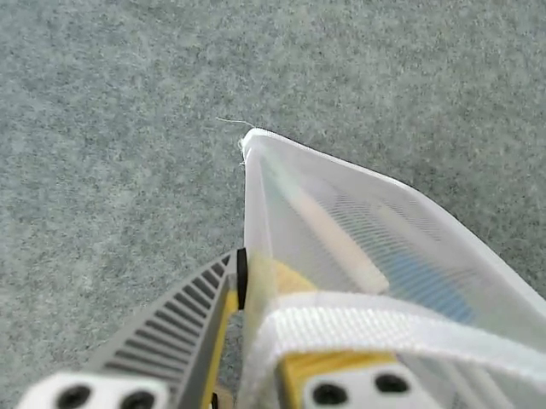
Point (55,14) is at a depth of 244 mm.
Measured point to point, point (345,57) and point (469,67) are 98 mm apart.
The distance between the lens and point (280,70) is 270 mm.
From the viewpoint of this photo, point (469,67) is 294 mm away.
